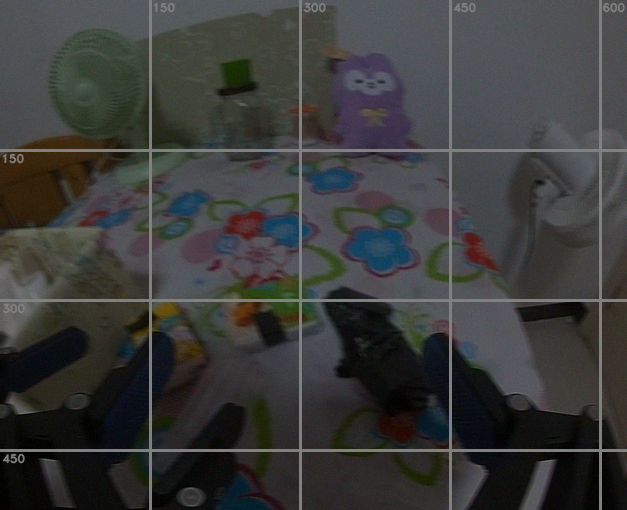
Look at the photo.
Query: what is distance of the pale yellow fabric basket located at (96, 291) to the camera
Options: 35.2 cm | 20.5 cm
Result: 20.5 cm
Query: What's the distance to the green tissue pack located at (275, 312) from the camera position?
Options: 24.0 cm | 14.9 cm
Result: 24.0 cm
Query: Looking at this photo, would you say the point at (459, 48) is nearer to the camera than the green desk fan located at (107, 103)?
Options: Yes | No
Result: No
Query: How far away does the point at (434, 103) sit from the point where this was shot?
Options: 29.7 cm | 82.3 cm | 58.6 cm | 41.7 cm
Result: 58.6 cm
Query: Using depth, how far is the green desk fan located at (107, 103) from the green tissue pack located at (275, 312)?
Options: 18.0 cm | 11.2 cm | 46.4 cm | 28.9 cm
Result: 46.4 cm
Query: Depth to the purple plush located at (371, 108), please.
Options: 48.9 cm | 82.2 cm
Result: 48.9 cm
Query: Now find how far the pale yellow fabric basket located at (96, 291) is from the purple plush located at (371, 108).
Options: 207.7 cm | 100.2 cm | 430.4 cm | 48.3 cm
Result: 48.3 cm
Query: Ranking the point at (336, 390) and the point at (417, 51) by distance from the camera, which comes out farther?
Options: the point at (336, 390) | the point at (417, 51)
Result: the point at (417, 51)
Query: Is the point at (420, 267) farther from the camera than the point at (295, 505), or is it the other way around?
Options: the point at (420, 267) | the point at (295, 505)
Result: the point at (420, 267)
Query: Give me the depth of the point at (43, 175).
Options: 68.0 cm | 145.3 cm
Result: 68.0 cm
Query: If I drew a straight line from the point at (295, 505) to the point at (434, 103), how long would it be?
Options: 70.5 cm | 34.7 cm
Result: 70.5 cm
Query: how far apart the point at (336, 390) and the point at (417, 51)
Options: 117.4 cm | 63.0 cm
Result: 63.0 cm
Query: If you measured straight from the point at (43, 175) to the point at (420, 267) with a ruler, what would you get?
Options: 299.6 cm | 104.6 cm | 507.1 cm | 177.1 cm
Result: 104.6 cm
